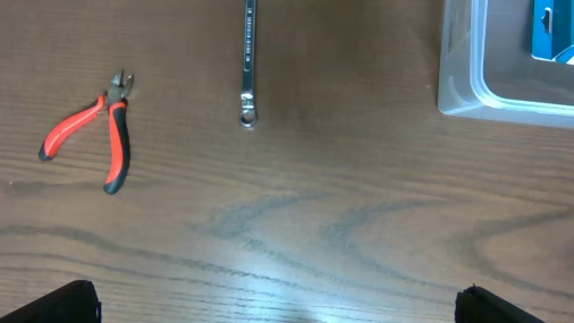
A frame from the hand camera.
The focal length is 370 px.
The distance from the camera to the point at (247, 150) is 12.9 inches.
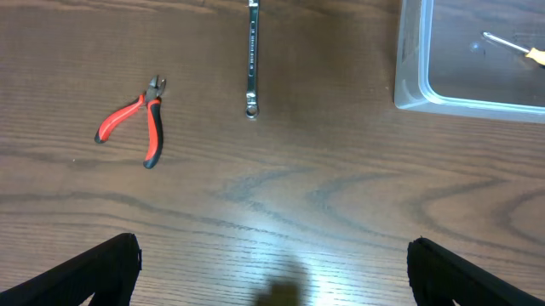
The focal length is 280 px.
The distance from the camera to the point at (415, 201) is 12.4 inches.
